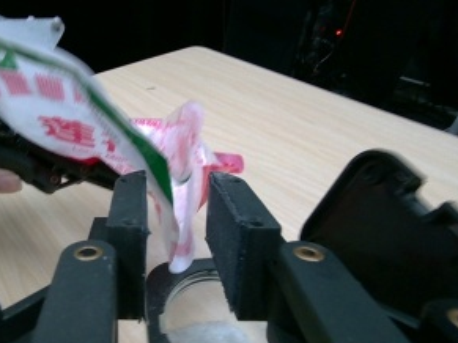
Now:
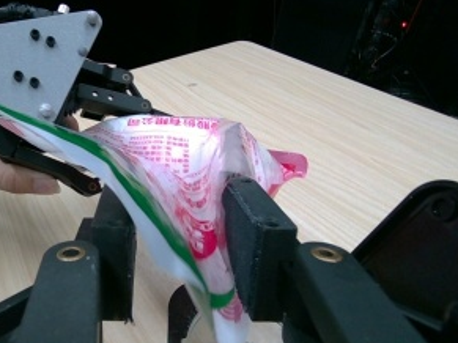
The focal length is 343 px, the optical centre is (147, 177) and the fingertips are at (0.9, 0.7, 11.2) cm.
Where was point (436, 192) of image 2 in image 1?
[369, 161]
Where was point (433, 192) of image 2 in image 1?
[366, 161]
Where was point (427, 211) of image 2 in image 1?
[362, 177]
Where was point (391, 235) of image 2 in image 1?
[334, 204]
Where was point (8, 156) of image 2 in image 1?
out of view
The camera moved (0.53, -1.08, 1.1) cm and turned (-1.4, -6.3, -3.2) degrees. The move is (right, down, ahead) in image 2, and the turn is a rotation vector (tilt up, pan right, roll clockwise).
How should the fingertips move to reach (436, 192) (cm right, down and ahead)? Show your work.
Same point in image 1: (369, 161)
Lens distortion: small
Without the rotation = (369, 161) rotated by (1.4, 6.3, 3.2) degrees = (428, 165)
Disparity in y = 165 − 192 = -27 px
Pixels from centre = 165 − 177 = -12 px
Depth = (focal length × move down − pixels from centre × move ahead) / disparity = (343 × (-1.08) − (-12) × 1.1) / (-27) = (-370.44 − (-13.2)) / (-27) = -357.24 / (-27) = 13.2 cm
Right of the camera ≈ 11.3 cm
Down from the camera ≈ 0.6 cm
From the fingertips = (right, down, depth) − fingertips = (11.3, 0.6, 13.2) − (0.9, 0.7, 11.2) = (10.4, -0.1, 2.0) cm
Would closing now pinch that exact spot? no
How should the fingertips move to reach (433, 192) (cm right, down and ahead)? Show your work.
Same point in image 1: (366, 161)
Lens distortion: small
Without the rotation = (366, 161) rotated by (1.4, 6.3, 3.2) degrees = (424, 165)
Disparity in y = 165 − 192 = -27 px
Pixels from centre = 165 − 177 = -12 px
Depth = (focal length × move down − pixels from centre × move ahead) / disparity = (343 × (-1.08) − (-12) × 1.1) / (-27) = (-370.44 − (-13.2)) / (-27) = -357.24 / (-27) = 13.2 cm
Right of the camera = (x − centre x) × depth / focal length = (433 − 147) × 13.2 / 343 = 11.0 cm
Down from the camera = (y − centre y) × depth / focal length = (192 − 177) × 13.2 / 343 = 0.6 cm
From the fingertips = (right, down, depth) − fingertips = (11.0, 0.6, 13.2) − (0.9, 0.7, 11.2) = (10.1, -0.1, 2.0) cm
Would closing now pinch that exact spot? no
